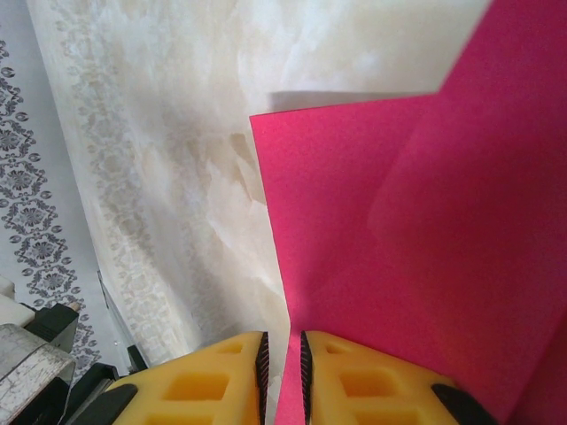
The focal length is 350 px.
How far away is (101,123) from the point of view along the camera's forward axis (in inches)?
10.25

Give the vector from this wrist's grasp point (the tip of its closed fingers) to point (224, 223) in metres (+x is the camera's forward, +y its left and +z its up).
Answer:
(0.035, 0.022, 0.033)

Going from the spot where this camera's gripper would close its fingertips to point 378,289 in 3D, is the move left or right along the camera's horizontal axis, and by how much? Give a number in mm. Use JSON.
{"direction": "right", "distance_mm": 19}

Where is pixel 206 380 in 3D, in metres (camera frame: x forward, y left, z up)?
(0.070, 0.016, -0.033)

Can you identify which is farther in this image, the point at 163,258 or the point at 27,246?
the point at 27,246

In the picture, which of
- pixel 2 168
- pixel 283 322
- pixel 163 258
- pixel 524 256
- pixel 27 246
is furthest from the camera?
pixel 27 246

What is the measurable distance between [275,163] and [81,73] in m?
0.264

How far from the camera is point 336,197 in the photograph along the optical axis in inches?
2.89

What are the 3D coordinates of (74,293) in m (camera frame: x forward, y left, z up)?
(0.609, 0.368, -0.136)

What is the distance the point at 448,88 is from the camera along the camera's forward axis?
0.165ft

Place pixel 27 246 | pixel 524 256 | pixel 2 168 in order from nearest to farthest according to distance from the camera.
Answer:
pixel 524 256, pixel 2 168, pixel 27 246

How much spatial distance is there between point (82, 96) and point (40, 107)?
11.16 inches

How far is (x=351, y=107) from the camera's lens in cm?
6.4

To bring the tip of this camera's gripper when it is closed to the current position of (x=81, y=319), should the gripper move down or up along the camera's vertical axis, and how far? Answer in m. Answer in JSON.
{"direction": "down", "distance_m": 0.152}

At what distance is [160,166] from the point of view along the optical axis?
0.565 feet

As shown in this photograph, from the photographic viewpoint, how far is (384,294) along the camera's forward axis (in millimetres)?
70

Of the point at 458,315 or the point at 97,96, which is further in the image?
the point at 97,96

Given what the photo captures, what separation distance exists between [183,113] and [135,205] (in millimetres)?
127

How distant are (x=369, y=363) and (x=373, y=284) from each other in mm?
16

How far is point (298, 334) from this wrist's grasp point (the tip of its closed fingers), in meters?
0.008

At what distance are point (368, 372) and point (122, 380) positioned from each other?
0.048 meters

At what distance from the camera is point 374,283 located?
2.82 inches

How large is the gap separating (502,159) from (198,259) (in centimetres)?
13.8

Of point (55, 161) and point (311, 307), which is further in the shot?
point (55, 161)

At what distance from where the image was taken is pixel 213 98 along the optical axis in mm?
111

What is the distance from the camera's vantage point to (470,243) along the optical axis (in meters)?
0.053

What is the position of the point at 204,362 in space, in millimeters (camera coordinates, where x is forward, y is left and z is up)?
(72, 16, -30)
